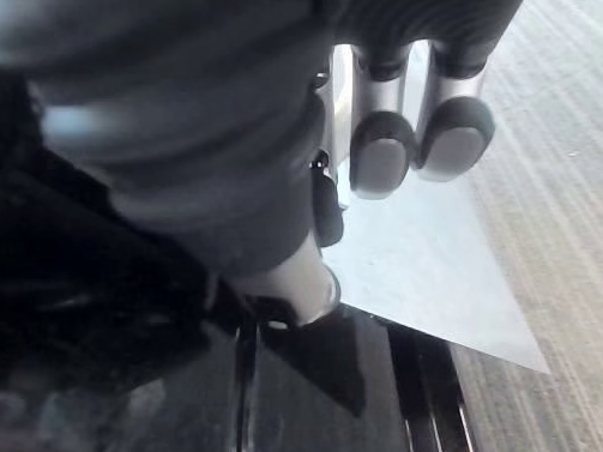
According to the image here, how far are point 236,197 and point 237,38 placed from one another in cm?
2.6

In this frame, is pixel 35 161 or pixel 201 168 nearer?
pixel 201 168

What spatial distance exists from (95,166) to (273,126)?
0.031m

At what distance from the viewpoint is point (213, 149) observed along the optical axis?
6.2 centimetres

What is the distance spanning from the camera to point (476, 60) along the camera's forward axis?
84 millimetres

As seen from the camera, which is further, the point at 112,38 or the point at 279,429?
the point at 279,429

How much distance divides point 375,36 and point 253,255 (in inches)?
1.94

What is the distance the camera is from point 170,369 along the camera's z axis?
8.8 centimetres

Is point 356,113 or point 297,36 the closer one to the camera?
point 297,36

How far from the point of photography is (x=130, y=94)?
2.13 inches

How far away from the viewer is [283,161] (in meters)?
0.066

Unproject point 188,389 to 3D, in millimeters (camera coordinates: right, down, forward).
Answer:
(-27, 40, 88)

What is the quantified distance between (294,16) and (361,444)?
0.103 meters

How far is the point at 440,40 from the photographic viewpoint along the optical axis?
7.5 centimetres

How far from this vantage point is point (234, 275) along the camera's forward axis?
3.19 inches

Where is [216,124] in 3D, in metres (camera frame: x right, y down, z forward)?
(-0.014, -0.016, 0.059)

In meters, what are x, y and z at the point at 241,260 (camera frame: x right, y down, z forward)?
(-0.013, 0.007, 0.077)

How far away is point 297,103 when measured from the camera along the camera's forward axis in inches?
2.43

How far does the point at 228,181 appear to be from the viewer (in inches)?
2.59
